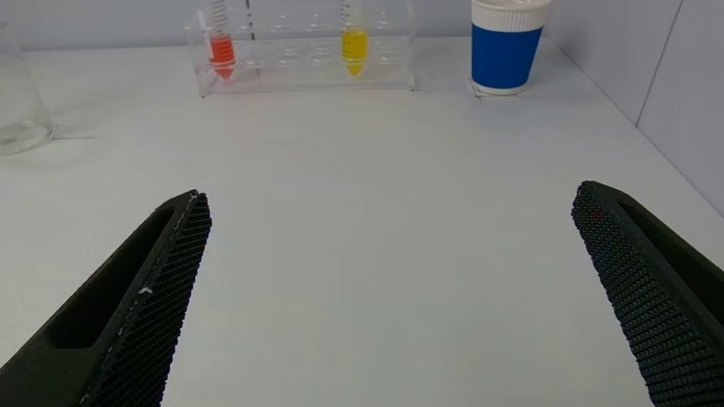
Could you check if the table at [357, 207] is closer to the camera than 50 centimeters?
yes
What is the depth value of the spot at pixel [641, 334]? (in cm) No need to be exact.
about 9 centimeters
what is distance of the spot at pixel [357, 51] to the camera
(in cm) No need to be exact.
about 52 centimeters
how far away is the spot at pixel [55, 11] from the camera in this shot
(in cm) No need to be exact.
about 65 centimeters
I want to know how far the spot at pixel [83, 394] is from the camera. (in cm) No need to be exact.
about 7 centimeters
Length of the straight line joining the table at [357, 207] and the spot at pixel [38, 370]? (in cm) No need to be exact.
about 29 centimeters
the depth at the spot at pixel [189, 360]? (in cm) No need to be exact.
about 25 centimeters
